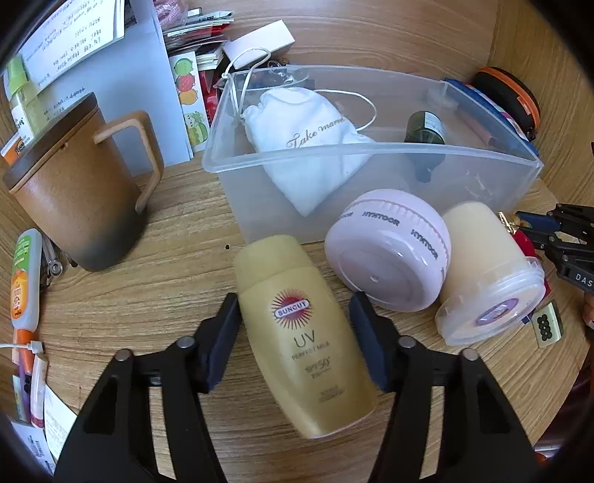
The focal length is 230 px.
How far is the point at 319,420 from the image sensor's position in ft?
0.226

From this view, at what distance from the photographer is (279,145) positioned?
14.4 centimetres

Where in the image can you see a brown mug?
(78, 186)

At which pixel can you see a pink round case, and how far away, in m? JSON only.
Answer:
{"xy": [390, 253], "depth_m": 0.079}

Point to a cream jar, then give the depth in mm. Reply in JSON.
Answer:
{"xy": [486, 271], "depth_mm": 71}

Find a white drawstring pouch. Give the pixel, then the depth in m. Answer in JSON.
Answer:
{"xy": [312, 134], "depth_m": 0.150}

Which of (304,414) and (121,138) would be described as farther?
(121,138)

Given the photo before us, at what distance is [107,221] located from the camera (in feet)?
0.371

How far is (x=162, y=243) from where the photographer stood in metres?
0.150

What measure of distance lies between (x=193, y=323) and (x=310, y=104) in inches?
6.90

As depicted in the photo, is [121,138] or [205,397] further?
[121,138]

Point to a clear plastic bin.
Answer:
(371, 152)

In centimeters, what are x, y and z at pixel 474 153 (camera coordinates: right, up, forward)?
(10.0, 4.9, 9.2)

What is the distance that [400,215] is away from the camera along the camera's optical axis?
82mm

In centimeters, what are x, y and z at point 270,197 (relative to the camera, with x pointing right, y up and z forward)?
(-1.2, 2.0, 10.4)

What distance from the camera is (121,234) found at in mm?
129

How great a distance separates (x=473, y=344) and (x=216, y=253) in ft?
0.599

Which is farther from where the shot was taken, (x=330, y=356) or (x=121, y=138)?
(x=121, y=138)

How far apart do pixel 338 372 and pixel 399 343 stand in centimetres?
2.7

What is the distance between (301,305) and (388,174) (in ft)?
0.240

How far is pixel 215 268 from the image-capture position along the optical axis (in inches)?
5.46

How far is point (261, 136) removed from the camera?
14.5cm

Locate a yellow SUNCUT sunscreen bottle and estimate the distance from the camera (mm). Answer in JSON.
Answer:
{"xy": [304, 334], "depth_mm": 86}
